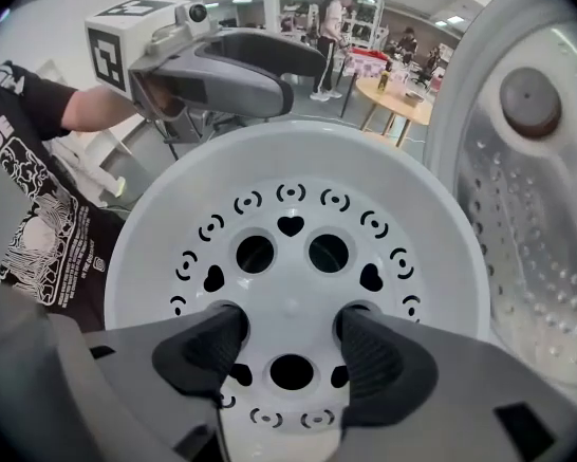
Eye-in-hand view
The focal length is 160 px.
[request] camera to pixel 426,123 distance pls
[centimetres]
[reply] The depth is 62.5 centimetres.
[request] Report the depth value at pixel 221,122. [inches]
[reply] I'd estimate 66.0 inches.
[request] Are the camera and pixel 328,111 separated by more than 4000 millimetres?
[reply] No.
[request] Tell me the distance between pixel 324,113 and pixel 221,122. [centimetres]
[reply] I get 133.5 centimetres.
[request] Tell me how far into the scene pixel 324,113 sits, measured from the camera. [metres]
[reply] Close to 1.822 metres.
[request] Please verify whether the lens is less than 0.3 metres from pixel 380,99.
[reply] No.
